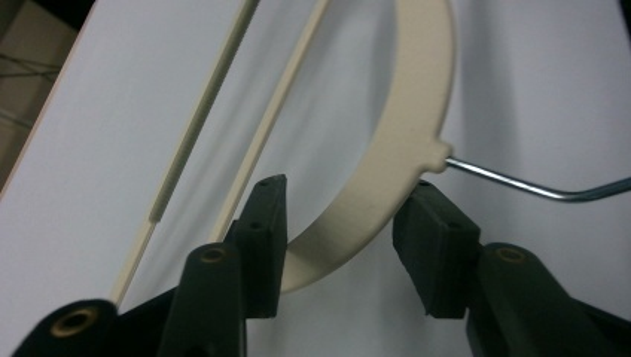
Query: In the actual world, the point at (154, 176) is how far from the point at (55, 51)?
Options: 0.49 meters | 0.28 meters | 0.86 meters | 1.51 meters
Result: 1.51 meters
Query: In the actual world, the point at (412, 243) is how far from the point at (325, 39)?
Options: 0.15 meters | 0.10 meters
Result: 0.15 meters
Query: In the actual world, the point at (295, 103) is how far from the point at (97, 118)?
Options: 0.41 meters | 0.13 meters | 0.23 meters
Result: 0.23 meters
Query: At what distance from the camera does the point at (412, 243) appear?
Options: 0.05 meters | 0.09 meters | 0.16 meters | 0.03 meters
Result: 0.09 meters
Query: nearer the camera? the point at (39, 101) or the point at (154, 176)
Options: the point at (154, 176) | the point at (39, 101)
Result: the point at (154, 176)
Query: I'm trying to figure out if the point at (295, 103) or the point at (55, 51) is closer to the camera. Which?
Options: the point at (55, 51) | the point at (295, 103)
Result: the point at (295, 103)
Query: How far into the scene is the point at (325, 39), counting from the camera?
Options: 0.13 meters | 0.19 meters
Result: 0.19 meters
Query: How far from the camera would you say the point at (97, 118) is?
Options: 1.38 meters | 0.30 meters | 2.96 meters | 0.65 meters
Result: 0.30 meters
